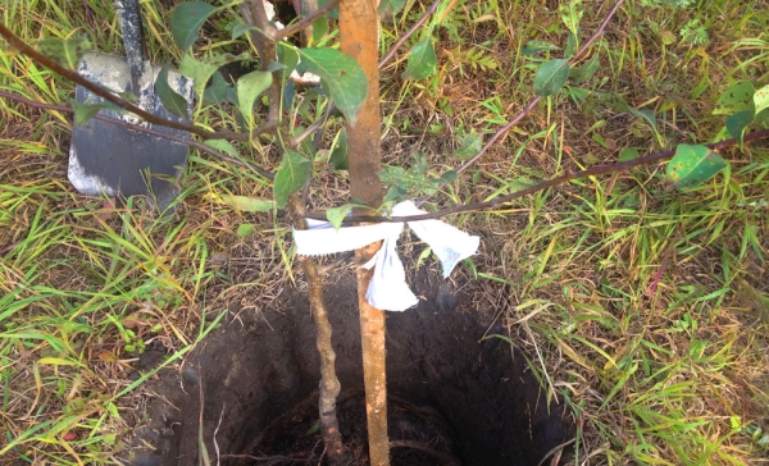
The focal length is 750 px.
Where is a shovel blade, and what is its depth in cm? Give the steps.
Position in the image: (126, 145)
Endpoints: (118, 56), (133, 195)
Apparent size = sqrt((133 - 118)**2 + (195 - 56)**2) = 140 px
Real size ~ 25.8 cm
Distance = focal length * real size / apparent size = 750 * 25.8 / 140 = 138.2 cm
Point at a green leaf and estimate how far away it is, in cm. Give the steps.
Position in the image: (337, 78)
Endpoints: (310, 48), (360, 106)
Apparent size = sqrt((360 - 310)**2 + (106 - 48)**2) = 77 px
Real size ~ 7.2 cm
Distance = focal length * real size / apparent size = 750 * 7.2 / 77 = 70.1 cm
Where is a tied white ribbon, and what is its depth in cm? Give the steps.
Position in the image: (387, 256)
Endpoints: (296, 247), (474, 252)
Apparent size = sqrt((474 - 296)**2 + (252 - 247)**2) = 178 px
Real size ~ 22.4 cm
Distance = focal length * real size / apparent size = 750 * 22.4 / 178 = 94.4 cm
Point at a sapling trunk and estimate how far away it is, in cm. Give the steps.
Position in the image: (322, 346)
Endpoints: (296, 192), (337, 464)
Apparent size = sqrt((337 - 296)**2 + (464 - 192)**2) = 275 px
Real size ~ 41.5 cm
Distance = focal length * real size / apparent size = 750 * 41.5 / 275 = 113.2 cm
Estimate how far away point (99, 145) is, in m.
1.386
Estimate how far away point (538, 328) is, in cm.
119.4
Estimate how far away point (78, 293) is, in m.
1.202
